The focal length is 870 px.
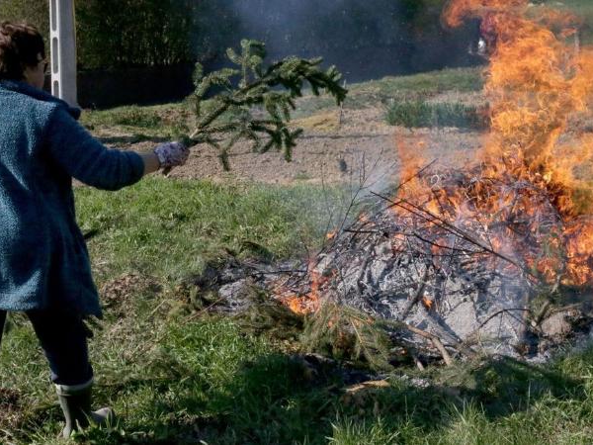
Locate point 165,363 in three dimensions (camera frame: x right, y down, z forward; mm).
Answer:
(-645, 694, 4314)

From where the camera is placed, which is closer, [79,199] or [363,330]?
[363,330]

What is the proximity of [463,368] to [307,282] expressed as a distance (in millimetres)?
1486

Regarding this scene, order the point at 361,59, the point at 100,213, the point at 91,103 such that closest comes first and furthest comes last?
the point at 100,213, the point at 91,103, the point at 361,59

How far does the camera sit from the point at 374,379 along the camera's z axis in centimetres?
420

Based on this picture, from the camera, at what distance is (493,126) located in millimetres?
5643

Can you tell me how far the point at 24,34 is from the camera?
3.35 metres

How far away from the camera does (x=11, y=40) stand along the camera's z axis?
3.32 m

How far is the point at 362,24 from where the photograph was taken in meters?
19.8

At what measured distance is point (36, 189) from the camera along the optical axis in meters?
3.33

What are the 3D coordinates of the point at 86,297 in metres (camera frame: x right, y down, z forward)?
(-0.83, 0.30, 3.49)

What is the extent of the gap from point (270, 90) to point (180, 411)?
5.45ft

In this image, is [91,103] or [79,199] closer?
[79,199]

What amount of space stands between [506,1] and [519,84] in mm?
840

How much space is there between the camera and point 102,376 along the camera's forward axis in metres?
4.26

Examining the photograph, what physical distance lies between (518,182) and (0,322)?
303 cm

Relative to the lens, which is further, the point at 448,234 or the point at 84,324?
the point at 448,234

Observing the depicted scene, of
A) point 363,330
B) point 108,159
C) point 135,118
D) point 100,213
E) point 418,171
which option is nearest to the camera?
point 108,159

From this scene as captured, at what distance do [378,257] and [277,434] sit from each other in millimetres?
1670

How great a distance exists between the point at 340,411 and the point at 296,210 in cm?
321

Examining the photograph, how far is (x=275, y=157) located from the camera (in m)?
9.83

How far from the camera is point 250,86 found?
174 inches

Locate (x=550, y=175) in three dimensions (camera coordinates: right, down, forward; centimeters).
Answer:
(153, -28, 525)
